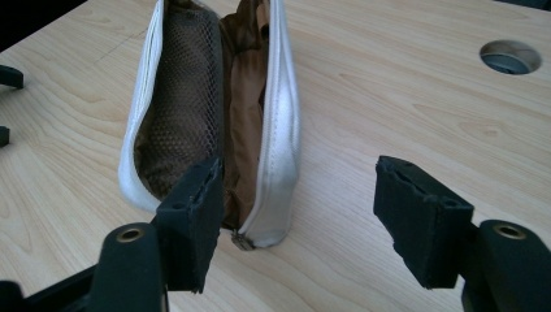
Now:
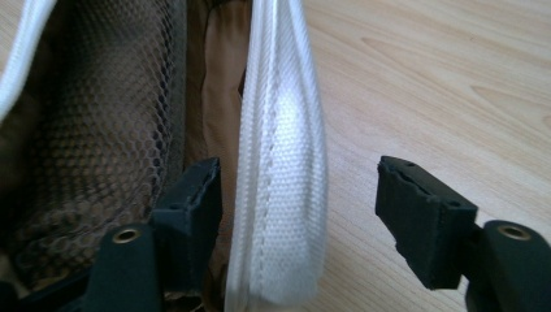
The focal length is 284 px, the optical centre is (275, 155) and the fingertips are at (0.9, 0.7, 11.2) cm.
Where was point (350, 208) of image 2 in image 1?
[330, 183]
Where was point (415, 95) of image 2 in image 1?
[375, 110]
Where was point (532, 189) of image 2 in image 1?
[449, 167]
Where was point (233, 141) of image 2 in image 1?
[251, 140]
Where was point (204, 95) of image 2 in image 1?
[230, 112]
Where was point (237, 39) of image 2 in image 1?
[252, 76]
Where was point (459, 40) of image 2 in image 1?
[406, 75]
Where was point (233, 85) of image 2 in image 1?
[249, 106]
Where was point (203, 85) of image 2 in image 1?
[230, 105]
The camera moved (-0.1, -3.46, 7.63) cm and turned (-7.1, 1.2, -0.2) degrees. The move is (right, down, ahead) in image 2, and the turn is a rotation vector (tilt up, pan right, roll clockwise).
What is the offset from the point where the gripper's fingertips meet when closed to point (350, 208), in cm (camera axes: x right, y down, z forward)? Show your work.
Match in image 1: (330, 183)
Lens distortion: small
With the camera's turn undone = (330, 183) rotated by (7.1, -1.2, 0.2) degrees = (324, 148)
Disparity in y = 148 - 208 = -60 px
Pixels from centre = 148 - 155 = -7 px
Depth = (focal length * move down - pixels from centre * move ahead) / disparity = (284 * (-3.46) - (-7) * 7.63) / (-60) = (-982.64 - (-53.41)) / (-60) = -929.23 / (-60) = 15.5 cm
Right of the camera = (x - centre x) * depth / focal length = (350 - 275) * 15.5 / 284 = 4.1 cm
Down from the camera = (y - centre y) * depth / focal length = (208 - 155) * 15.5 / 284 = 2.9 cm
From the fingertips = (right, down, depth) - fingertips = (4.1, 2.9, 15.5) - (0.9, 0.7, 11.2) = (3.2, 2.2, 4.3) cm
Is that point where the fingertips would close? no
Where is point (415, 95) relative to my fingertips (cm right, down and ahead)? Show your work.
Match in image 1: (375, 110)
Lens distortion: small
With the camera's turn undone = (375, 110) rotated by (7.1, -1.2, 0.2) degrees = (371, 74)
Disparity in x = 371 - 415 = -44 px
Pixels from centre = 371 - 275 = 96 px
Depth = (focal length * move right - pixels from centre * move ahead) / disparity = (284 * (-0.1) - 96 * 7.63) / (-44) = (-28.4 - 732.48) / (-44) = -760.88 / (-44) = 17.3 cm
Right of the camera = (x - centre x) * depth / focal length = (415 - 275) * 17.3 / 284 = 8.5 cm
Down from the camera = (y - centre y) * depth / focal length = (95 - 155) * 17.3 / 284 = -3.7 cm
From the fingertips = (right, down, depth) - fingertips = (8.5, -3.7, 17.3) - (0.9, 0.7, 11.2) = (7.6, -4.4, 6.1) cm
Is that point where the fingertips would close? no
